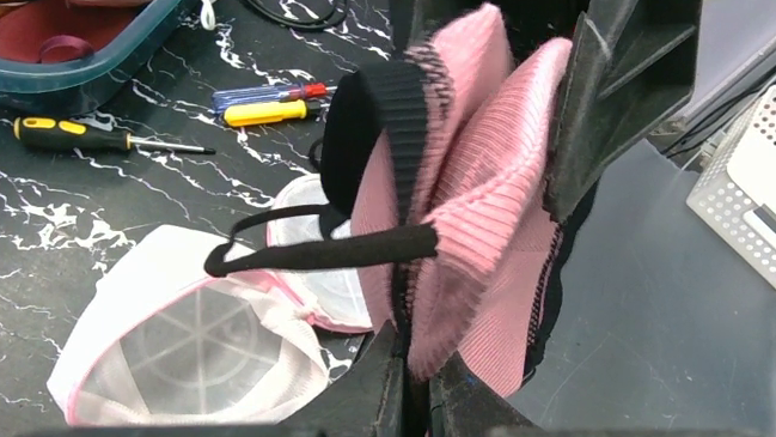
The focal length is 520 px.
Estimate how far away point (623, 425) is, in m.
0.541
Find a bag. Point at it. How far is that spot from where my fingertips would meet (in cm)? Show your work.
Where the fingertips would meet: pixel (416, 328), depth ≈ 14.9 cm
Bag: pixel (193, 351), depth ≈ 41.5 cm
Forward = object depth - fingertip depth = 41.5 - 14.9 = 26.6 cm
Right of the fingertips ≈ -18.5 cm
Down from the fingertips ≈ 5.0 cm
Straight-line distance = √(forward² + right² + down²) = √(26.6² + (-18.5)² + 5.0²) = 32.8 cm
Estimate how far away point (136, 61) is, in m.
0.490
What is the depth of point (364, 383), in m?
0.095
